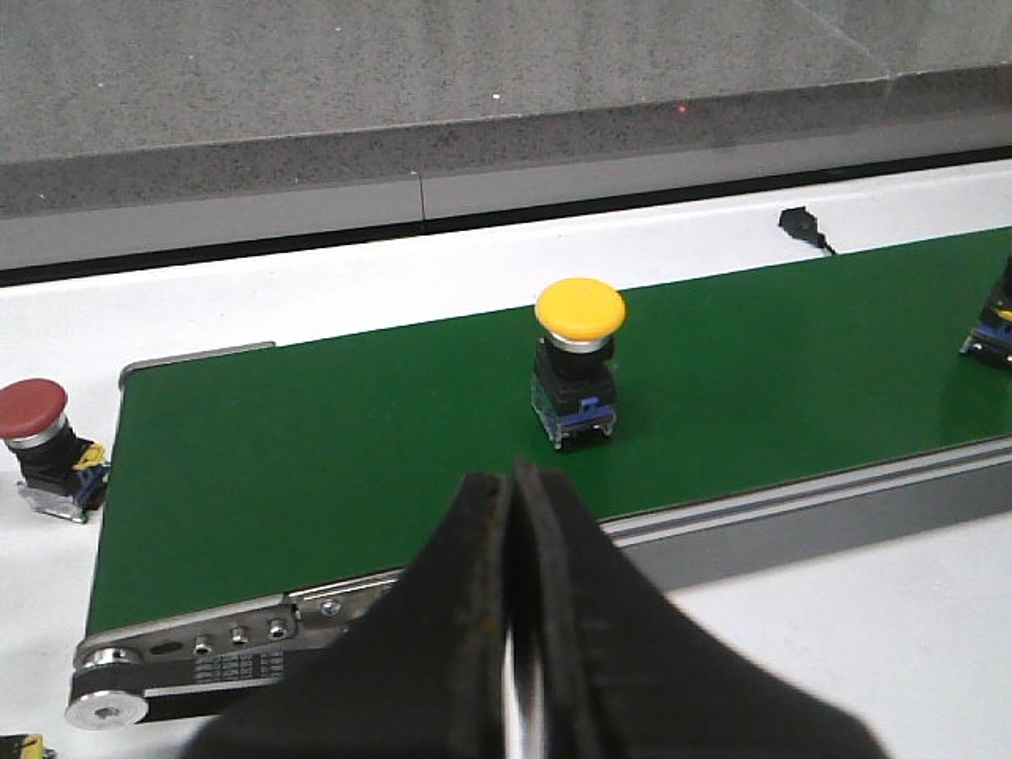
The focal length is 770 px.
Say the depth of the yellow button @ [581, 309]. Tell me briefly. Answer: The range from the camera to the yellow button @ [581, 309] is 313 millimetres.
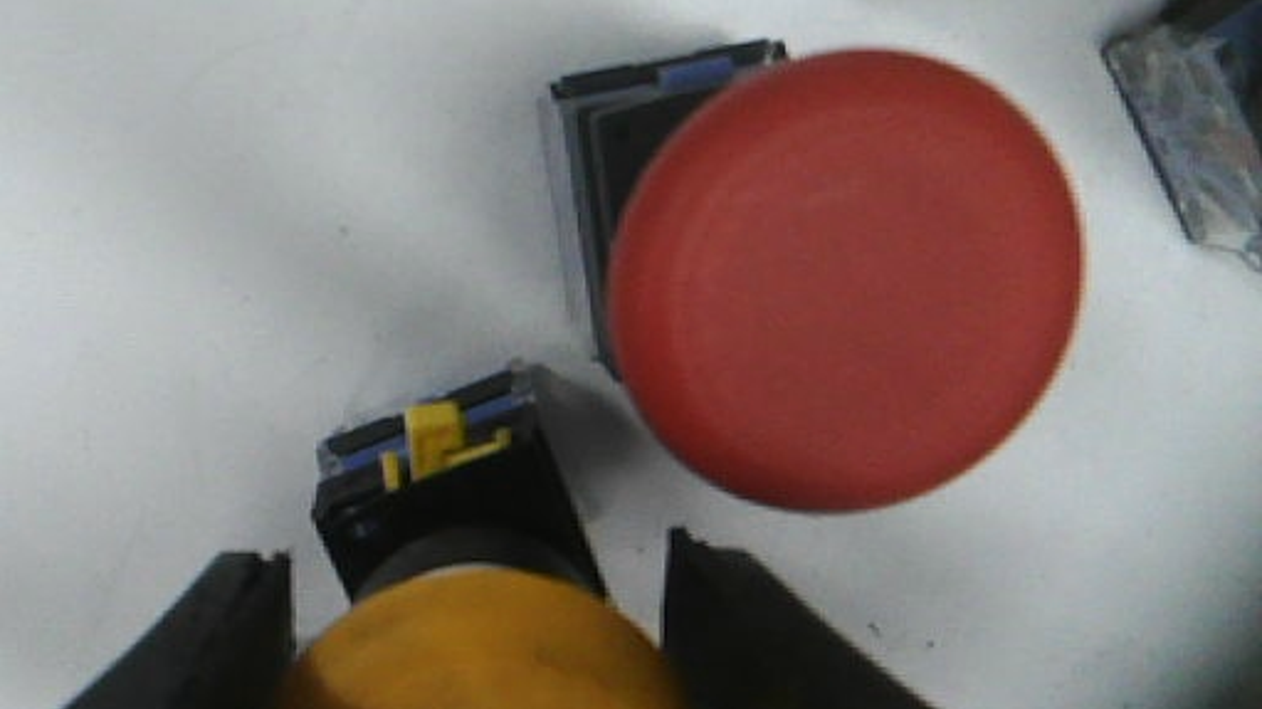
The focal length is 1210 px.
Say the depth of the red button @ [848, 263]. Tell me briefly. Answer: The range from the camera to the red button @ [848, 263] is 95 millimetres.
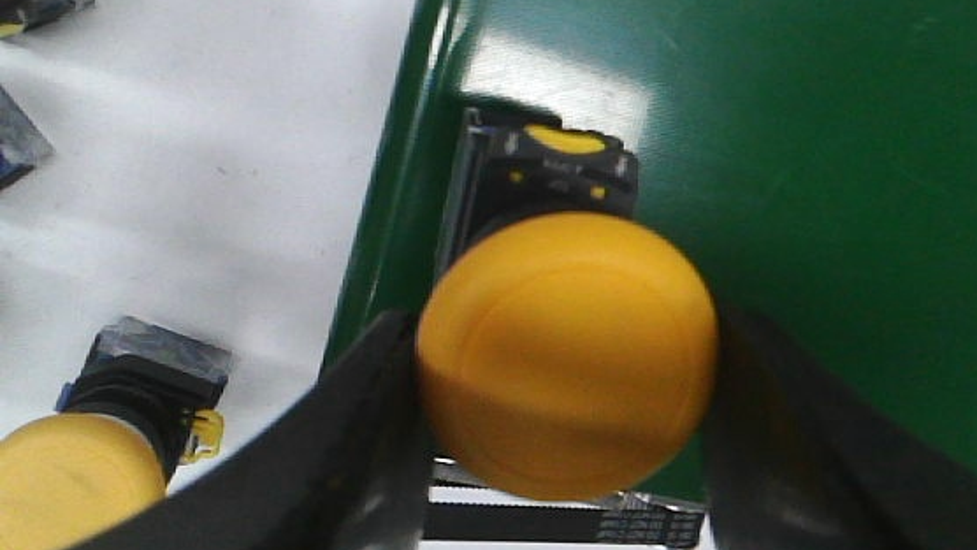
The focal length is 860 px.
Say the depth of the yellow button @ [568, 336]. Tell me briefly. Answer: The range from the camera to the yellow button @ [568, 336] is 112 millimetres.
